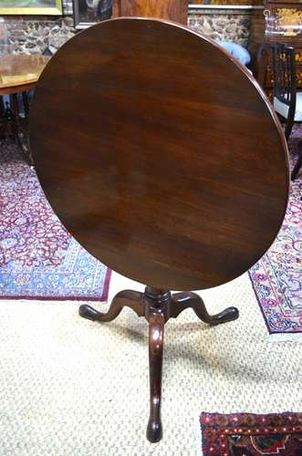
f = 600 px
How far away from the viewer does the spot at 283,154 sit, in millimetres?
About 1621 millimetres
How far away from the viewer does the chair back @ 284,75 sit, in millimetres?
About 3902 millimetres
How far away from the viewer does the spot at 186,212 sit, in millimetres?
About 1786 millimetres
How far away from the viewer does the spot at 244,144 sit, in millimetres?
About 1647 millimetres
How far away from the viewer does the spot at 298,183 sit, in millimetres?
About 3816 millimetres
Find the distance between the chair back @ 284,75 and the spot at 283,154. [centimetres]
About 246.8 centimetres
